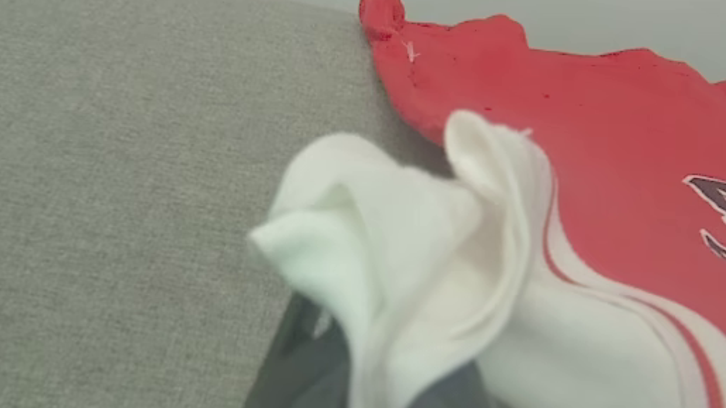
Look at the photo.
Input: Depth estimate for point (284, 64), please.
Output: 0.354 m
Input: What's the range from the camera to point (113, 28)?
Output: 0.354 m
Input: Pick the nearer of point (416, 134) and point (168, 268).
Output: point (168, 268)
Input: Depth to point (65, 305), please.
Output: 0.221 m
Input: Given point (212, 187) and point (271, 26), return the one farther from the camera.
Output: point (271, 26)
